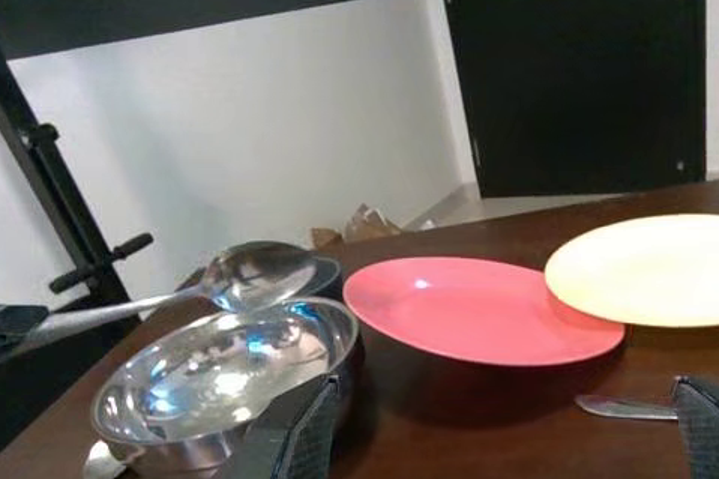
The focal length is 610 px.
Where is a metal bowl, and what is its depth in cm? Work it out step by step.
Position in the image: (176, 409)
Edge pixels: (110, 448), (356, 323)
Size in the image = sqrt((356 - 110)**2 + (448 - 323)**2) = 276 px
True size ~ 15.8 cm
Depth = focal length * true size / size in the image = 610 * 15.8 / 276 = 34.9 cm
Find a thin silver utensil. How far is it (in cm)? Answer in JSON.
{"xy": [102, 469], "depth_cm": 40.6}
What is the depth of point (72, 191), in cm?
100.3
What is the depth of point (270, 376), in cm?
40.0
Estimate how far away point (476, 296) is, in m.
0.512
